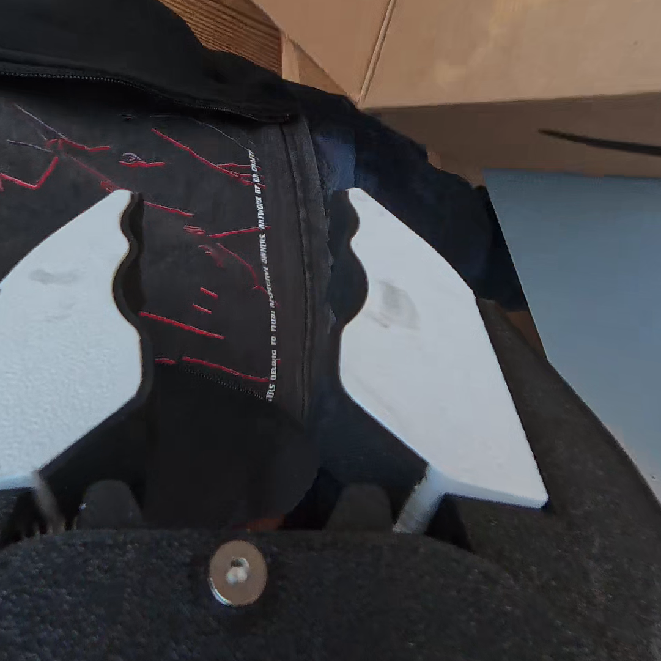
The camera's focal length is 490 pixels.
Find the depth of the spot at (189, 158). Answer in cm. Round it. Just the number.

25

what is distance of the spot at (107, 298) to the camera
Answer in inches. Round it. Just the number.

3

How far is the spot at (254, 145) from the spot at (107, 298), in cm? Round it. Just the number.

24

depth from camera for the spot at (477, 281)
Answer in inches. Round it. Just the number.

18

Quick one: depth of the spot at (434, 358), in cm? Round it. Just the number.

9

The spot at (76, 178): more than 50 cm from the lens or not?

No.

